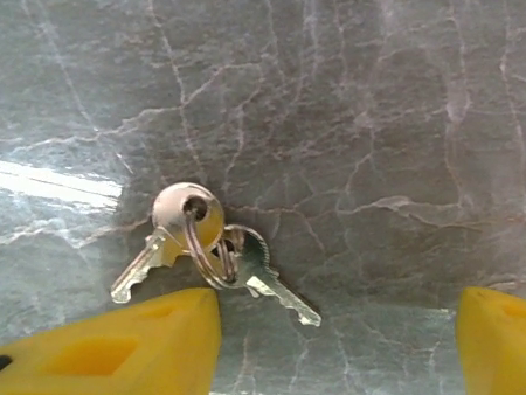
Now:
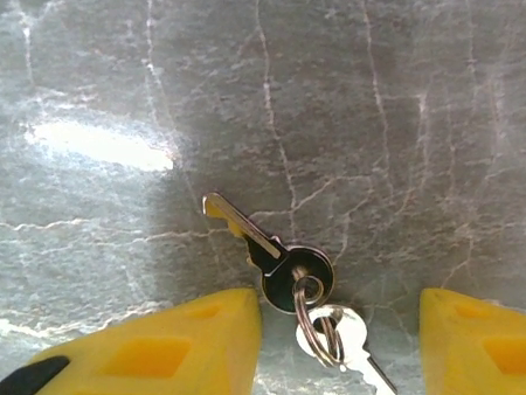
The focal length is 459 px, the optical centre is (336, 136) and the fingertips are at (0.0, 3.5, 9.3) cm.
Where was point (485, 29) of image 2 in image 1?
out of view
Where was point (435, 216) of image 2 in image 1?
[331, 105]
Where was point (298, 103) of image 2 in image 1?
out of view
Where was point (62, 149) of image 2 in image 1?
out of view
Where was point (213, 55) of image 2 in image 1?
out of view
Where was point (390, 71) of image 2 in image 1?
out of view
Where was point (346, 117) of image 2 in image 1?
out of view
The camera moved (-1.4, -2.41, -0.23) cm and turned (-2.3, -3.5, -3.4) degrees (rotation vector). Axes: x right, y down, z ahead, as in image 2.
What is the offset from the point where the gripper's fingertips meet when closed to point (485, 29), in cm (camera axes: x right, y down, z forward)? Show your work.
Same point in image 1: out of view, so can't triangulate
Depth by eye ≈ 7.6 cm
Right of the camera = (x − centre x) × depth / focal length = (485 − 336) × 7.6 / 459 = 2.5 cm
Down from the camera = (y − centre y) × depth / focal length = (29 − 136) × 7.6 / 459 = -1.8 cm
Offset = (right, down, depth) − fingertips = (2.5, -1.8, 7.6) − (0.0, 3.5, 9.3) = (2.5, -5.3, -1.7) cm
If I closed now, would that point be between the fingertips? no
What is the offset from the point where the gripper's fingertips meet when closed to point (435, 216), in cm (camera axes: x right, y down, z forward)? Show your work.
Same point in image 1: (331, 105)
Lens distortion: small
Corrected for the turn = (331, 105) rotated by (2.3, 3.5, 3.4) degrees = (361, 87)
Shift in y = 87 − 216 = -129 px
Pixels from centre = 87 − 136 = -49 px
Depth = (focal length × move down − pixels from centre × move ahead) / shift = (459 × (-2.41) − (-49) × (-0.23)) / (-129) = (-1106.19 − 11.27) / (-129) = -1117.46 / (-129) = 8.7 cm
Right of the camera = (x − centre x) × depth / focal length = (435 − 336) × 8.7 / 459 = 1.9 cm
Down from the camera = (y − centre y) × depth / focal length = (216 − 136) × 8.7 / 459 = 1.5 cm
Offset = (right, down, depth) − fingertips = (1.9, 1.5, 8.7) − (0.0, 3.5, 9.3) = (1.9, -2.0, -0.6) cm
If I closed now, would that point be between the fingertips? no
